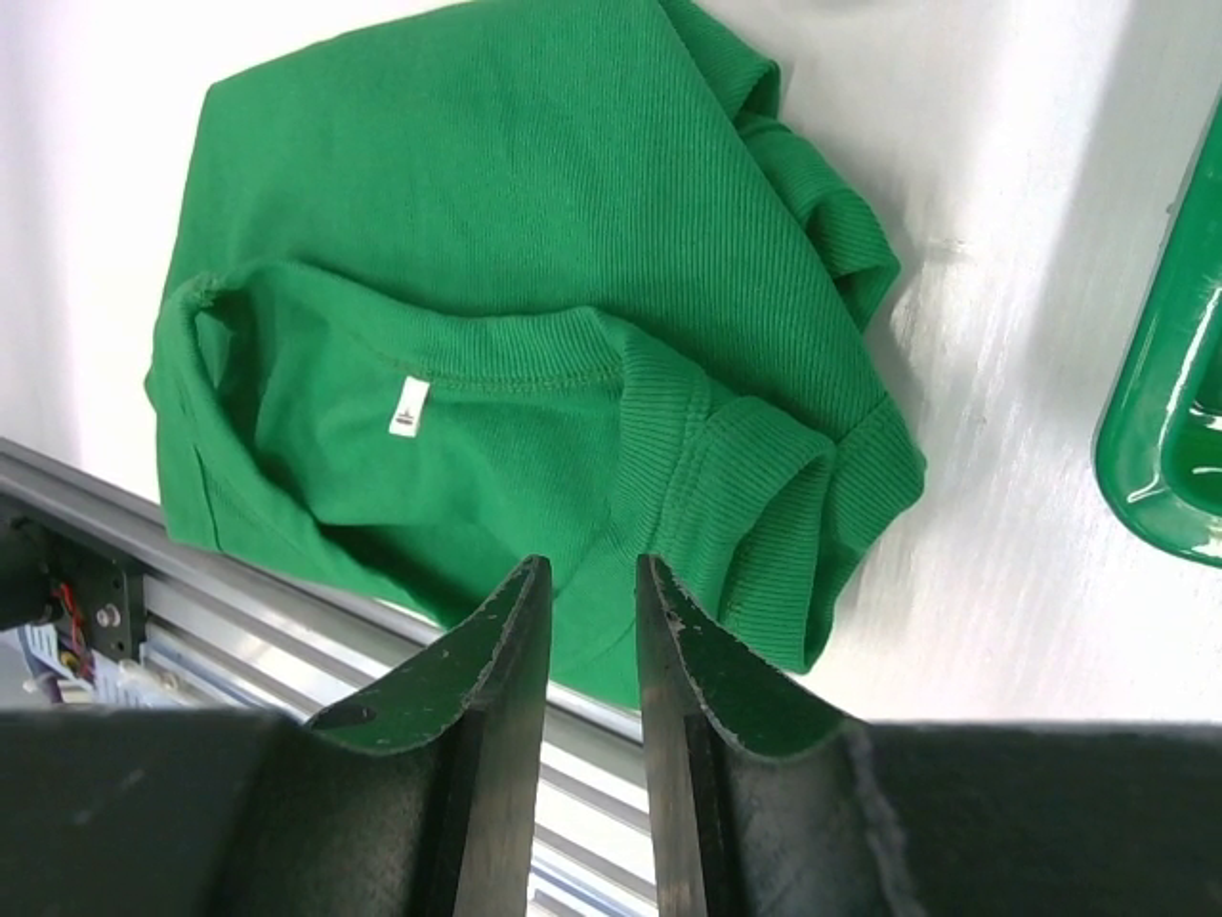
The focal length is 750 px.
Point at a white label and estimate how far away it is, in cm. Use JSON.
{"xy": [405, 425], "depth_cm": 23.0}
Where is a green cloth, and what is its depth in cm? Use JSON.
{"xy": [548, 211], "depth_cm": 21.5}
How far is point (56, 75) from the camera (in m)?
0.369
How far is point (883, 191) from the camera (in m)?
0.200
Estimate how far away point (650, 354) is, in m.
0.188
